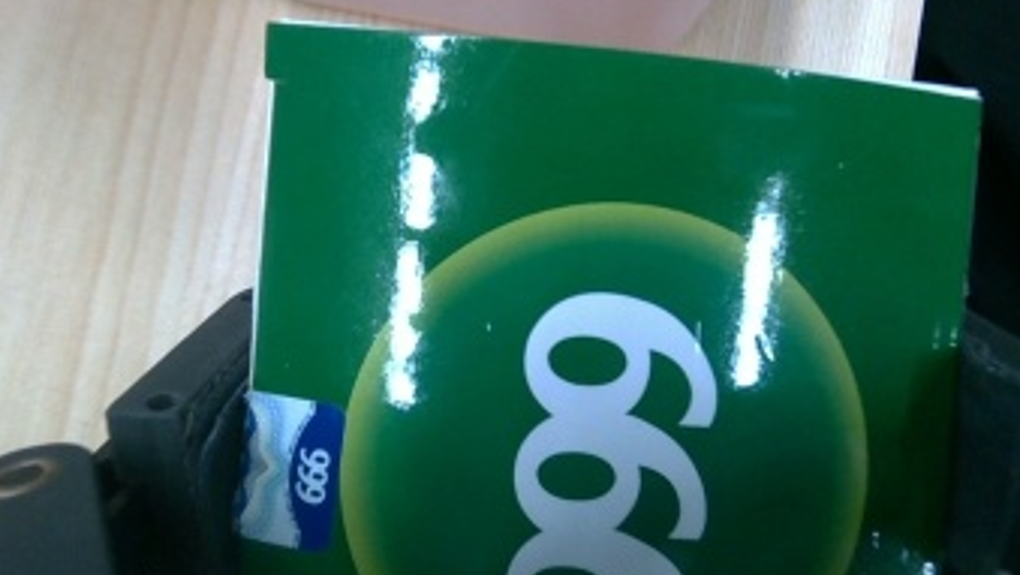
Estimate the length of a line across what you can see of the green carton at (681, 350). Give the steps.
True span ≈ 7.8 cm
Edges: (258, 325), (952, 366)
Apparent span = sqrt((952 - 258)^2 + (366 - 325)^2) = 695 px
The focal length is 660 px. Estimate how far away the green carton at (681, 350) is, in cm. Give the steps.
Depth = focal length * true span / apparent span = 660 * 7.8 / 695 = 7.4 cm
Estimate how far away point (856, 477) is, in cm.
7.3
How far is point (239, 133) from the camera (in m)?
0.223
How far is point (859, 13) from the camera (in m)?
0.226
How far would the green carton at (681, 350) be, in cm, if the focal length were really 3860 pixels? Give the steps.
Depth = focal length * true span / apparent span = 3860 * 7.8 / 695 = 43.3 cm
